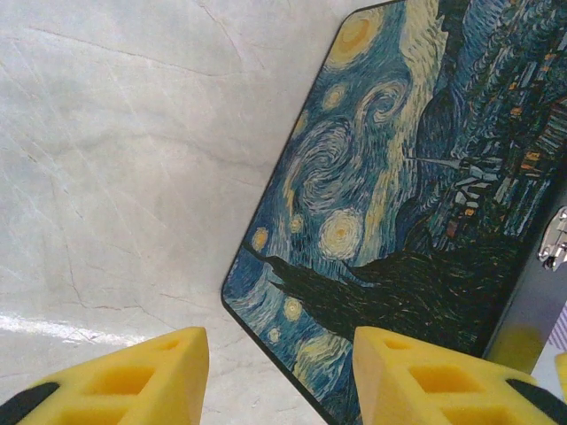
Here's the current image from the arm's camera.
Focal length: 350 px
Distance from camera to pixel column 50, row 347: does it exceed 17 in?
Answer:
No.
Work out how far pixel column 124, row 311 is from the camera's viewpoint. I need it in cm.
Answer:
Somewhere near 23.7 cm.
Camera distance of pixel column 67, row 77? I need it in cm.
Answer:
Roughly 18.6 cm.
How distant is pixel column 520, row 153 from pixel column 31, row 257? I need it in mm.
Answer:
~254 mm
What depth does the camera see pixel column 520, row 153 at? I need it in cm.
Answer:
Pixel column 520, row 153 sits about 14.2 cm away.
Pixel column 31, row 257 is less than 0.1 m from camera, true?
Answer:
No.
